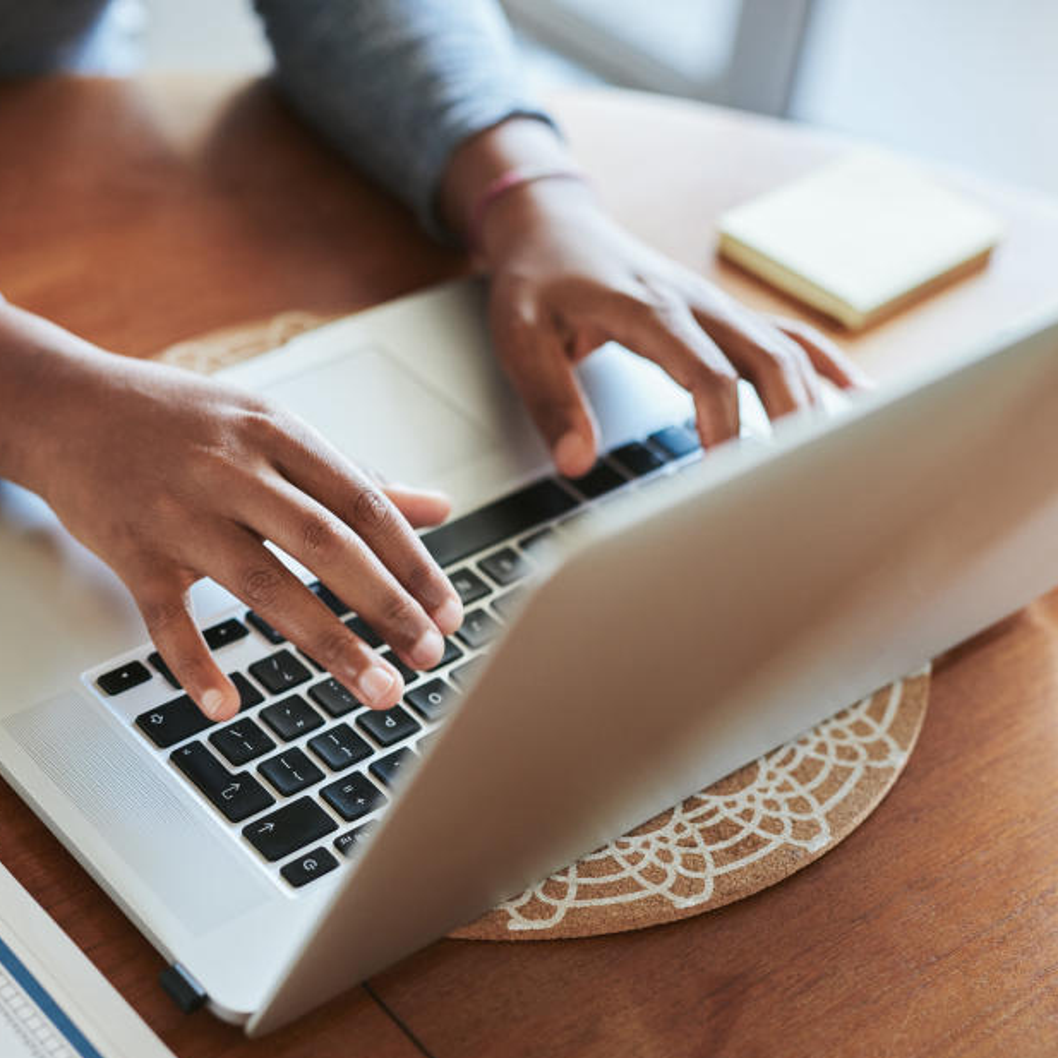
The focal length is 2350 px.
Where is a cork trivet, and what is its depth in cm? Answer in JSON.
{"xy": [707, 820], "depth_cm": 89.7}
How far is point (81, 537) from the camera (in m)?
0.959
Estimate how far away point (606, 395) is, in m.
1.080
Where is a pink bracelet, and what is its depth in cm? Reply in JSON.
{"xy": [506, 187], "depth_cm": 116.0}
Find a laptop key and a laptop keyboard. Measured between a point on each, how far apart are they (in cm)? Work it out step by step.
Laptop key: pixel (498, 522), depth ≈ 100.6 cm
Laptop keyboard: pixel (314, 722), depth ≈ 89.6 cm
Difference across the image ≈ 10.8 cm
Depth difference = 100.6 − 89.6 = 11.0 cm
Total distance = √(difference across the image² + depth difference²) = √(10.8² + 11.0²) = 15.4 cm
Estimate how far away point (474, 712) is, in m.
0.695
